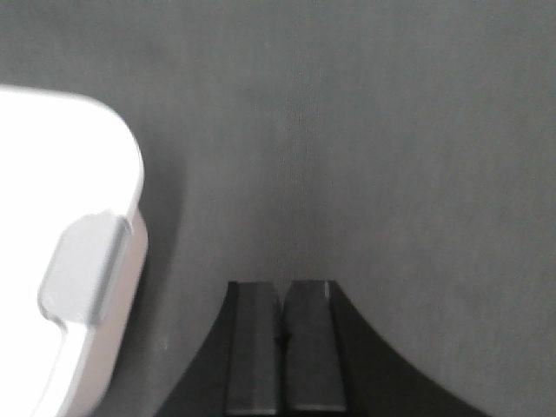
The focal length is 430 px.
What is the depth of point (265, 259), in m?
0.405
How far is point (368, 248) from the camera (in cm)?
41.4
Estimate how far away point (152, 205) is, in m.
0.431
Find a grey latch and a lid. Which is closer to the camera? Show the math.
Grey latch: pixel (74, 291), depth ≈ 23.2 cm
Lid: pixel (72, 164), depth ≈ 27.6 cm
Depths: 23.2 < 27.6
Closer to the camera: grey latch
